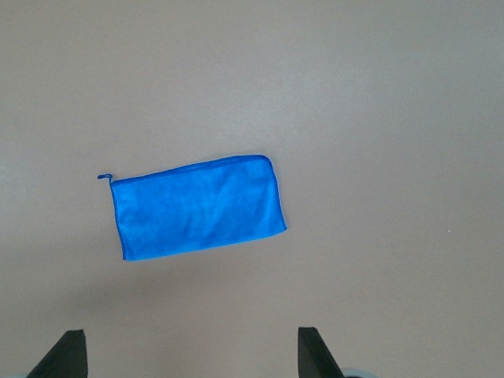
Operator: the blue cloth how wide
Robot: 150 millimetres
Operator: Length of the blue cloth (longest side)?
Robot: 291 millimetres
